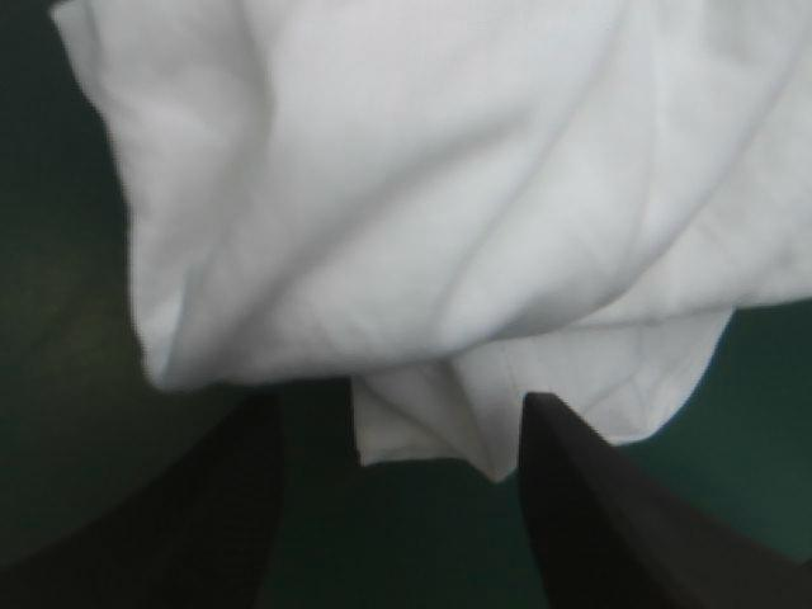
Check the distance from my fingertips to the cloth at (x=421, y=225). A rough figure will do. roughly 5 cm
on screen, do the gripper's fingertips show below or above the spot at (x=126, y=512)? above
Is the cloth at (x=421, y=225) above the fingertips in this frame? yes
